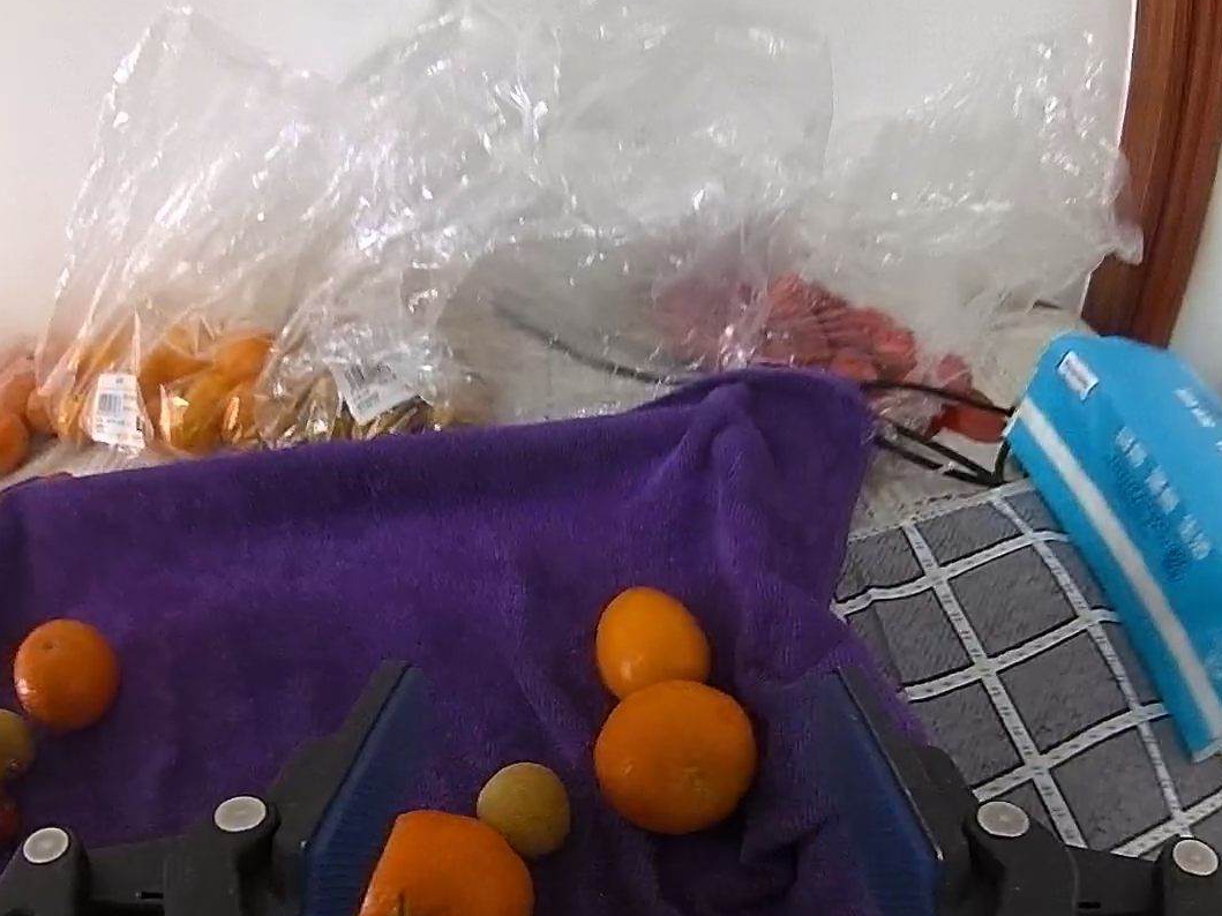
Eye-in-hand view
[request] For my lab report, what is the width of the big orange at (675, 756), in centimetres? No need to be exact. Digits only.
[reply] 4
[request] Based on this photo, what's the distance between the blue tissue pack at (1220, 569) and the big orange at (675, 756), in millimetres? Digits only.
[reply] 170
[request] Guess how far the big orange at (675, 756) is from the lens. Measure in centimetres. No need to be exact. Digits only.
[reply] 16
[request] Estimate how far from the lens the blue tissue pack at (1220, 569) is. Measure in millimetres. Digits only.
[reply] 155
